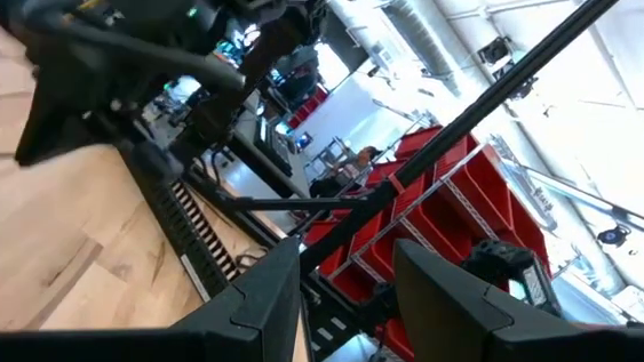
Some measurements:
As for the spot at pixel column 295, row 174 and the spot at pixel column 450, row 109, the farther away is the spot at pixel column 450, row 109.
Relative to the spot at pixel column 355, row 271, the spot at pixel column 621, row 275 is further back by 1.9 m.
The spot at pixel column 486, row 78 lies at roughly 4.6 m from the camera.
